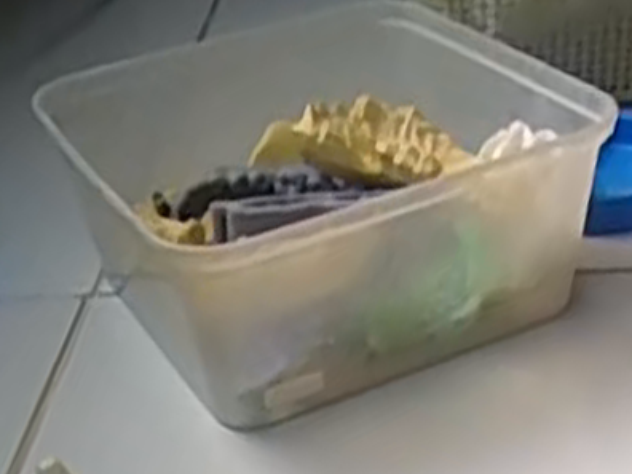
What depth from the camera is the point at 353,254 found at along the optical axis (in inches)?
14.60

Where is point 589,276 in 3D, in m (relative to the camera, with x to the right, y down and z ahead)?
(0.100, 0.015, 0.455)

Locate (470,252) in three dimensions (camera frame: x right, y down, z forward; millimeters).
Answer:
(49, 5, 401)

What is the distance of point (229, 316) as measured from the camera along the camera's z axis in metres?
0.364

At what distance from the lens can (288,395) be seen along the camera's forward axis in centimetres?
38.8

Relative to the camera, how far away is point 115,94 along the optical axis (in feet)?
1.583

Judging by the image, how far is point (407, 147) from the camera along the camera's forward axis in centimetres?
42.6

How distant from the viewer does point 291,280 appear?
1.201 feet

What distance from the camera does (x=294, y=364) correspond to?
0.383 meters

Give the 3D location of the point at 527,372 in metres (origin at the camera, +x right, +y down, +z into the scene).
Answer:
(0.070, 0.045, 0.410)

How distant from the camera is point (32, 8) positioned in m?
0.786

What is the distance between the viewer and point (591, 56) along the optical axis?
56.0cm
